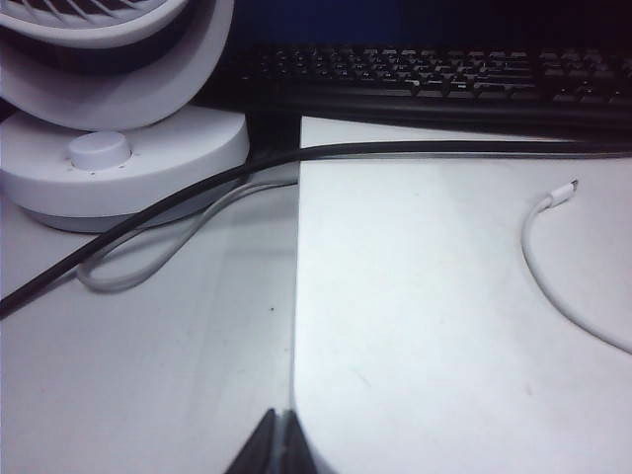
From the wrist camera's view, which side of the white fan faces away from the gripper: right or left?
left
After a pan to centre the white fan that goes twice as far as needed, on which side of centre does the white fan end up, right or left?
right
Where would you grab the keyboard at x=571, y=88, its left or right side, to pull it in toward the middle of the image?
left
